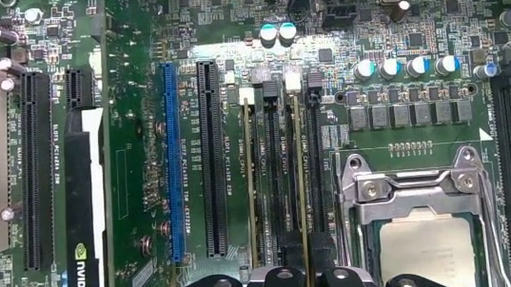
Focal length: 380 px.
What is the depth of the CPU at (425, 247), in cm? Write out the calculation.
Real span ~ 4.4 cm
Edge pixels: (381, 241), (474, 255)
Span in pixels = sqrt((474 - 381)**2 + (255 - 241)**2) = 94 px
Depth = focal length * real span / span in pixels = 380 * 4.4 / 94 = 17.8 cm
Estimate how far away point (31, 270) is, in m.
0.172
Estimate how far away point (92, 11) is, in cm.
18.4
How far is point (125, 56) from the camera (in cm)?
12.6
